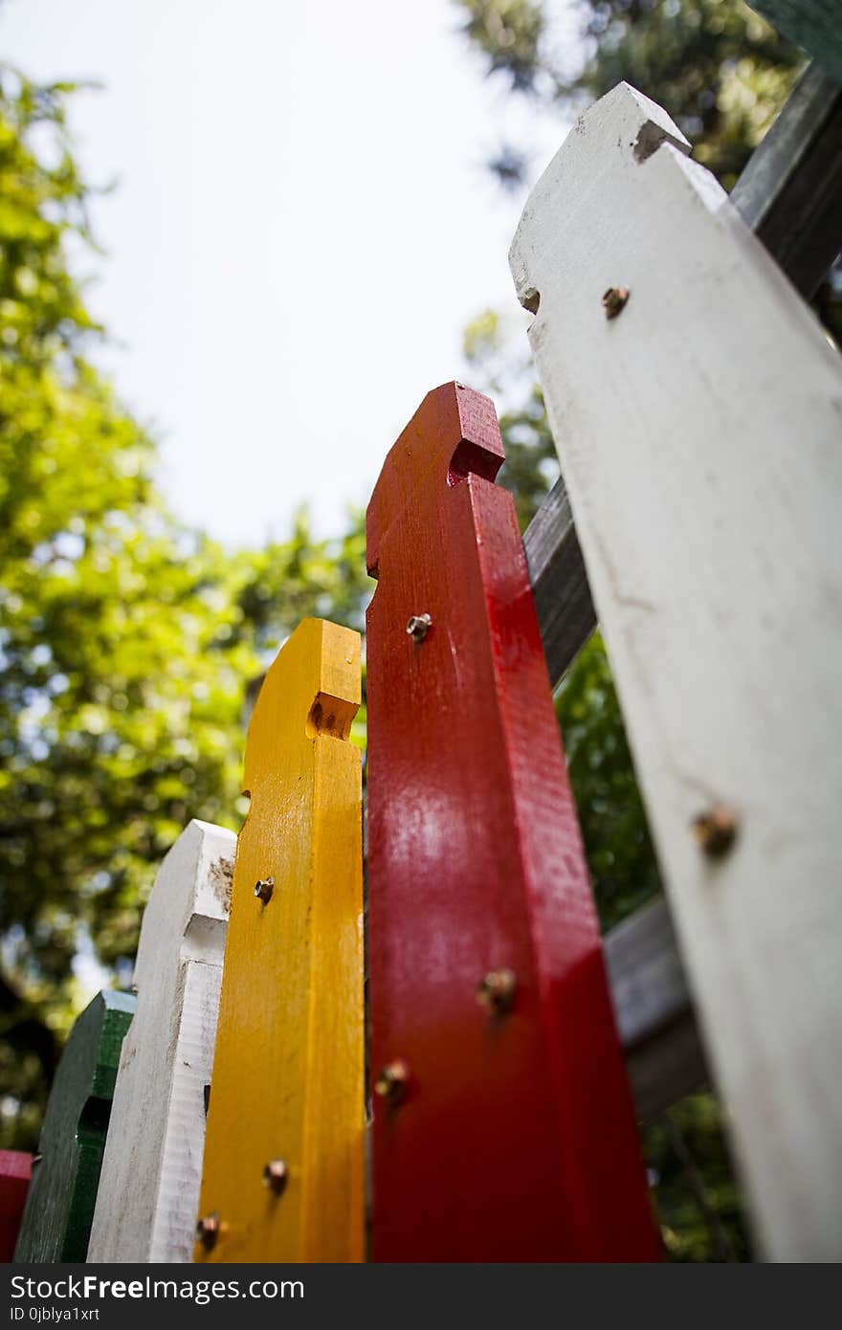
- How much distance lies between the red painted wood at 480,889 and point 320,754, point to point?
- 9.2 inches
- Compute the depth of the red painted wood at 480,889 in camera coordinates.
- 22.5 inches
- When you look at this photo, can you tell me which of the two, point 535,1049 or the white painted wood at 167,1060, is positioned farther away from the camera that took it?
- the white painted wood at 167,1060
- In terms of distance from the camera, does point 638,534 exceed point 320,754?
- nope
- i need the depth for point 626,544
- 22.1 inches
